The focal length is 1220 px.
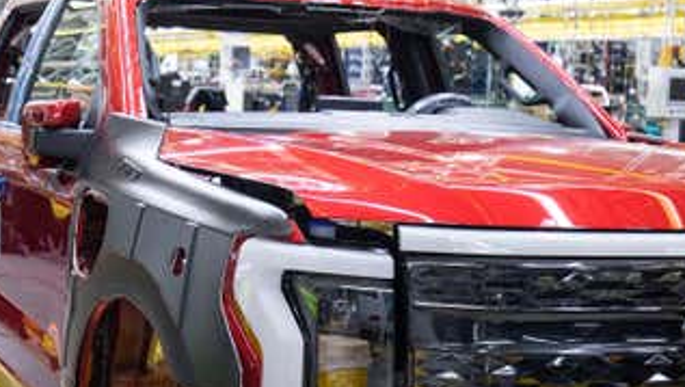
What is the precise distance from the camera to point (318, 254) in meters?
2.22

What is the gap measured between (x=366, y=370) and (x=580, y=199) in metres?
0.53

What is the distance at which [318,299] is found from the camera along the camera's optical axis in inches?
87.4

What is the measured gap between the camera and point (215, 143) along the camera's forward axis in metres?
2.82

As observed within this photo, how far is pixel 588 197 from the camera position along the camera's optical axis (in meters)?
2.36

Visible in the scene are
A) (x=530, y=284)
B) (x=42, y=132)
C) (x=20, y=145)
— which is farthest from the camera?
(x=20, y=145)

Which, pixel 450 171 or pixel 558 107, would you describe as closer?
pixel 450 171

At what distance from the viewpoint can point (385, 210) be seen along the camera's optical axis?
7.41 feet

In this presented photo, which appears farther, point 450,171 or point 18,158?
point 18,158

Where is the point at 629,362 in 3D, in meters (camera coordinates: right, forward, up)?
(0.54, 2.29, -0.31)

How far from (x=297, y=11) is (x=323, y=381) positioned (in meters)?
1.87

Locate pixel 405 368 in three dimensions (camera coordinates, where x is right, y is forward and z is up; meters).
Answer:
(0.11, 2.24, -0.32)

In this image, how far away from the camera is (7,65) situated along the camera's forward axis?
187 inches

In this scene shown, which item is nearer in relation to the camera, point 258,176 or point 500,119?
point 258,176

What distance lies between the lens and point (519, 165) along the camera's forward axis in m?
2.66

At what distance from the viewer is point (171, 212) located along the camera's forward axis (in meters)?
2.56

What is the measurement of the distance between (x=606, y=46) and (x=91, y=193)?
18.3m

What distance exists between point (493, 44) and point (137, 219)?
177 cm

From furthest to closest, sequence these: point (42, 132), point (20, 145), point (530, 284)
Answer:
point (20, 145) > point (42, 132) > point (530, 284)

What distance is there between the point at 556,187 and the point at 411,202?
1.03 feet

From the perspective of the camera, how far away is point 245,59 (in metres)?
17.6

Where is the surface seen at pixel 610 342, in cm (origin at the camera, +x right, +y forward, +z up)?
(50, 229, -28)

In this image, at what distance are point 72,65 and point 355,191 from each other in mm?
1896
